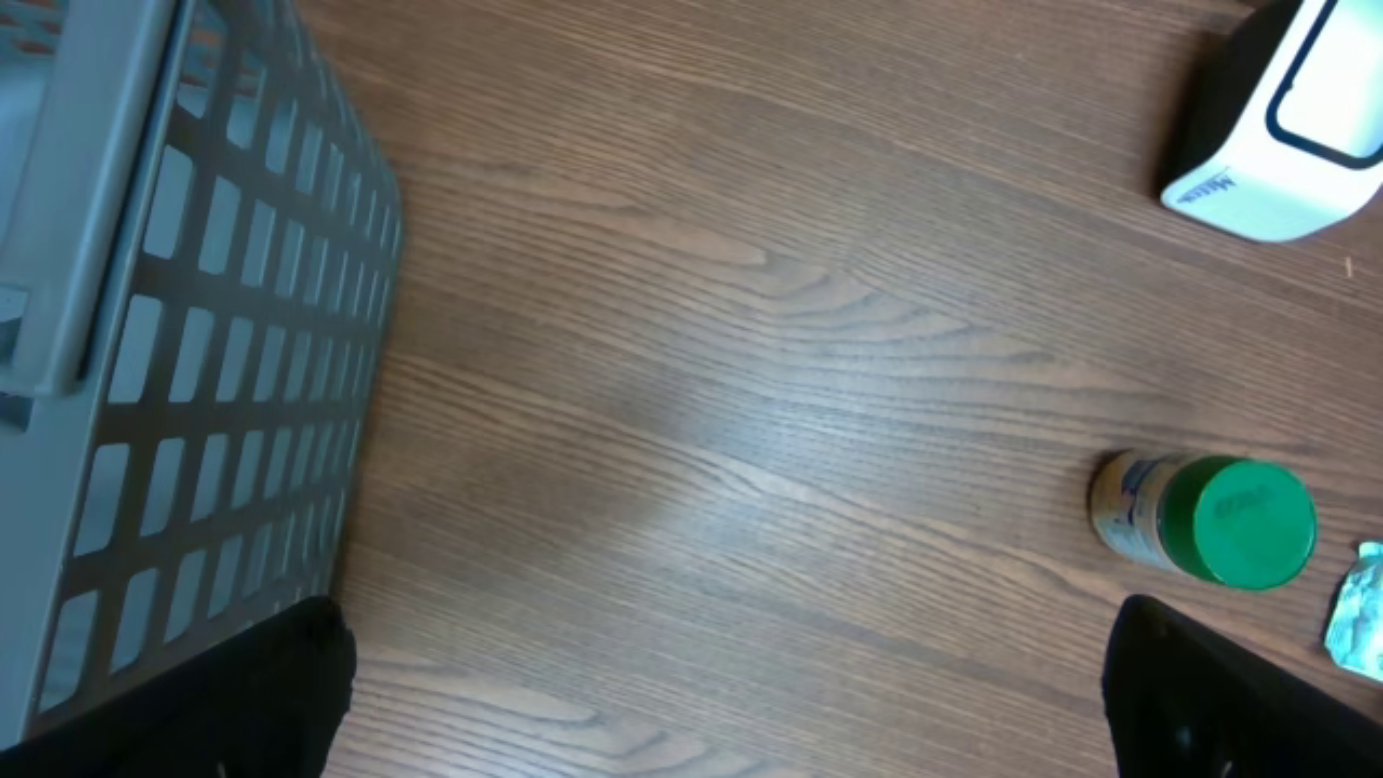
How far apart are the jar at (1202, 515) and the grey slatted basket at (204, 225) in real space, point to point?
Roughly 422mm.
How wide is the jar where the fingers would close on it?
I'd say 62mm.
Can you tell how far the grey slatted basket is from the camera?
Estimated at 174mm.
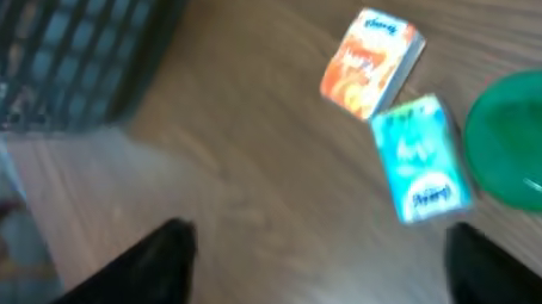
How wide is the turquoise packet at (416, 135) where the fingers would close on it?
I'd say 47mm.
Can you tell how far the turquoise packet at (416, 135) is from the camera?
Estimated at 255mm.
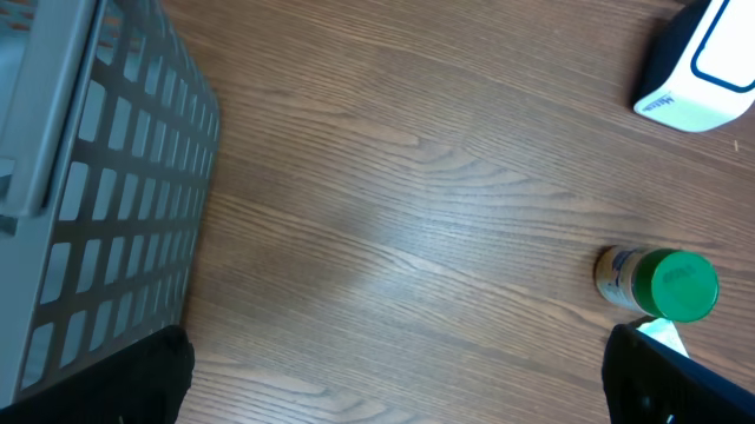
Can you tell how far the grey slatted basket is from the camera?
Estimated at 172mm.
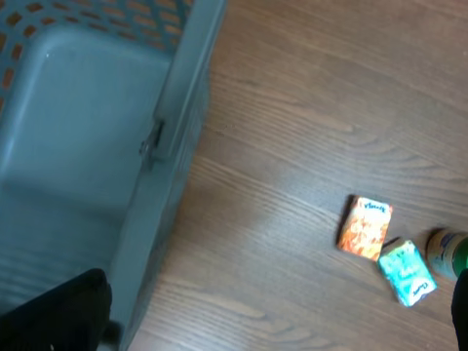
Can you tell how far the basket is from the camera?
Estimated at 397mm.
